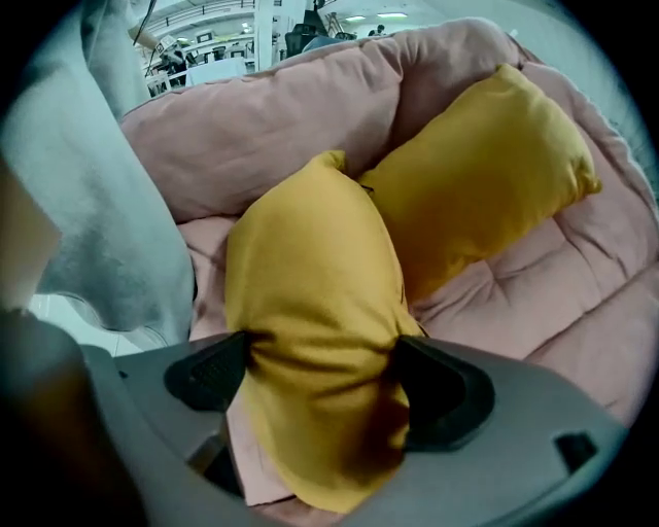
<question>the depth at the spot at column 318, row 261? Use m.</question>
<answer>about 0.088 m</answer>
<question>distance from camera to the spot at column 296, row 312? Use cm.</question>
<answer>about 8.5 cm</answer>
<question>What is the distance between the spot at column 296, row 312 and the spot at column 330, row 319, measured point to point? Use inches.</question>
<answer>about 0.8 in</answer>
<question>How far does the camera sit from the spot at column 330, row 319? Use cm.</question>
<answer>about 7.9 cm</answer>
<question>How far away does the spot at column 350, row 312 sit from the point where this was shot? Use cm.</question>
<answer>about 8.0 cm</answer>
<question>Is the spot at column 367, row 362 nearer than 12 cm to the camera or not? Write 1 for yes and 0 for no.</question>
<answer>1</answer>
